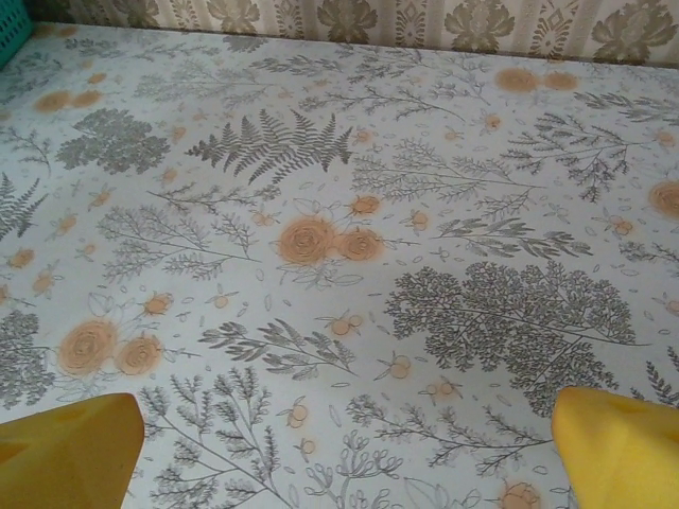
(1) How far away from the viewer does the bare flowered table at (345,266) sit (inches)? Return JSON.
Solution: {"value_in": 11.9}
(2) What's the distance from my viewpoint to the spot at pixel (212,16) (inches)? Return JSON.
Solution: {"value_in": 19.7}
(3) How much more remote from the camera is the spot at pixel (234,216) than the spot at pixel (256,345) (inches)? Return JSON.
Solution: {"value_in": 2.5}
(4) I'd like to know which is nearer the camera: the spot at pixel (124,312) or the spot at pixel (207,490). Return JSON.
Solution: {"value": "spot at pixel (207,490)"}
